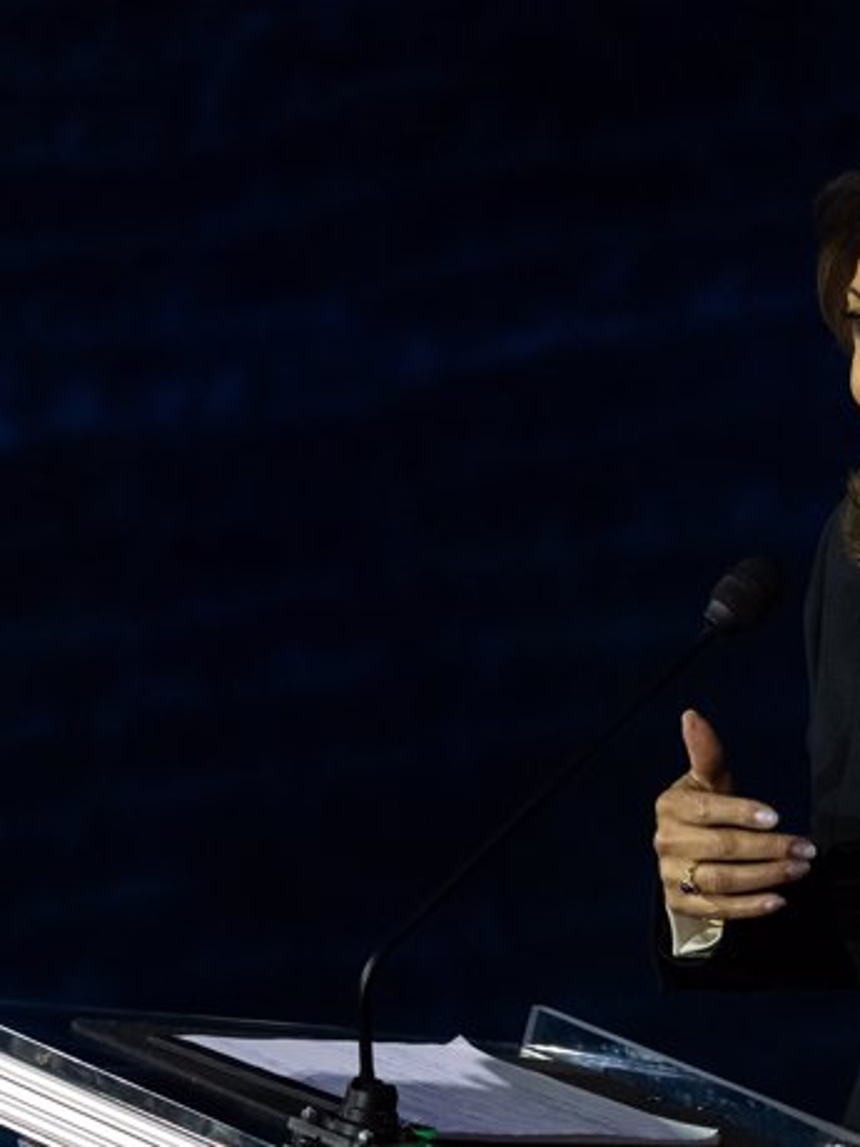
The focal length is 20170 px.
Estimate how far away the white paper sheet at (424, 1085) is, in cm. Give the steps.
Endpoints: (182, 1035), (716, 1142)
Physical size ≈ 30.3 cm
Size in pixels = √((716 − 182)² + (1142 − 1035)²) = 545 px
Distance = focal length × physical size / size in pixels = 20170 × 30.3 / 545 = 1121.4 cm
